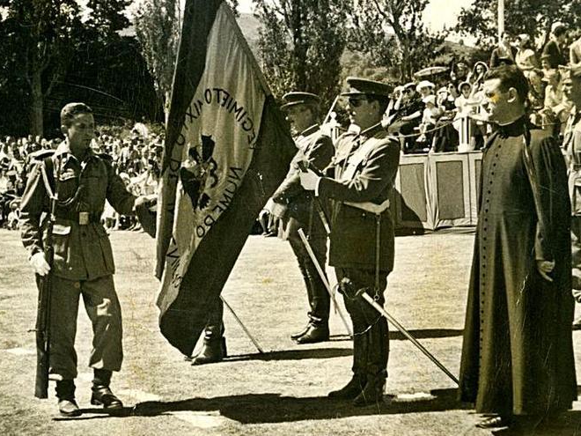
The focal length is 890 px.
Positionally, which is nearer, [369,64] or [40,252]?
[40,252]

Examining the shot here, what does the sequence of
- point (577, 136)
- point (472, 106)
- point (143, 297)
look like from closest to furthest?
1. point (577, 136)
2. point (143, 297)
3. point (472, 106)

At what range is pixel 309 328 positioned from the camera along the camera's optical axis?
21.0ft

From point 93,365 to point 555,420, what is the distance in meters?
2.42

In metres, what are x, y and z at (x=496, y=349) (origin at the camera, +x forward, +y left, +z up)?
(4.18, -0.97, -0.62)

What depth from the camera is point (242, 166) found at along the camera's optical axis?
16.6 feet

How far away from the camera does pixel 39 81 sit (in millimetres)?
5975

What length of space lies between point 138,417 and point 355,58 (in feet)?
10.6

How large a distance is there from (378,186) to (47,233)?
1793 millimetres

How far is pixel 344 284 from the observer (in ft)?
16.0

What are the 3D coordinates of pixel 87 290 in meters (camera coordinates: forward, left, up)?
(4.85, 1.11, -0.39)

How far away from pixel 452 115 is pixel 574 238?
4187mm

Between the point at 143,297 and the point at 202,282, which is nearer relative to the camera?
the point at 202,282

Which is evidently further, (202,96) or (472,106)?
(472,106)

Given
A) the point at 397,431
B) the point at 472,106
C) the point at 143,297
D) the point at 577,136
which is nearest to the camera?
the point at 397,431

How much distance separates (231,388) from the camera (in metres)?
5.23

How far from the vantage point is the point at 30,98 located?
6.16m

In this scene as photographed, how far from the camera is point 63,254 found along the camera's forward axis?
188 inches

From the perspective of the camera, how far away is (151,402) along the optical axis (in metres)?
5.03

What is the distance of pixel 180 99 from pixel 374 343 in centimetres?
175

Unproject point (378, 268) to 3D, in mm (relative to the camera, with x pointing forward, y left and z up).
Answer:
(4840, -483, -274)

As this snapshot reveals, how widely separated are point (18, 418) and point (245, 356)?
172 centimetres

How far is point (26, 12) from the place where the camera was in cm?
607
